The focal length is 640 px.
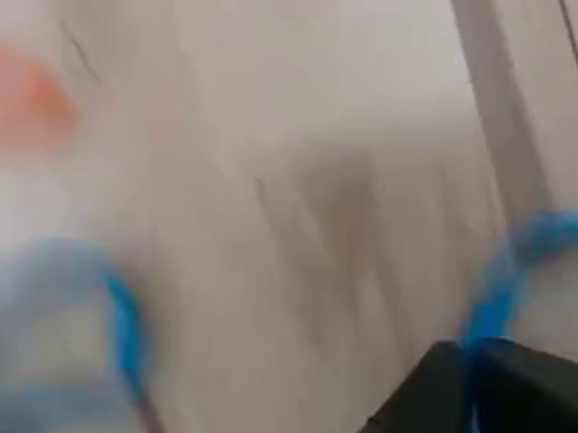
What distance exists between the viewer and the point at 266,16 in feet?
0.37

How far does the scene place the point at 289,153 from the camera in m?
0.11

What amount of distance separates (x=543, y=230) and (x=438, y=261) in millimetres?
19

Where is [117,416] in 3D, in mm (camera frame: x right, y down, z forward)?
(-29, 35, 117)

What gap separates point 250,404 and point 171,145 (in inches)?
1.85

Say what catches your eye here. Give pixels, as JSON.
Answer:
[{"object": "blue band", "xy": [573, 297]}]

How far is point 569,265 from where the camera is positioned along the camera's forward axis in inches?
4.07

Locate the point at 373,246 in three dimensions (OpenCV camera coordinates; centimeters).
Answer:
(1.5, 0.5, 11.0)

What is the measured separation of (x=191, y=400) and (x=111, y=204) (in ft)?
0.12

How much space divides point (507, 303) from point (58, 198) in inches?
3.14

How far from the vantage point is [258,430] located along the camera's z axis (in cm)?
11.3

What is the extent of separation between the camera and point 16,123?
12.1 centimetres

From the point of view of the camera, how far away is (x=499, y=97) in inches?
4.18

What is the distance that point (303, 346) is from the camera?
11.2 cm

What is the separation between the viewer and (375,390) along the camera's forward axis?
109 mm
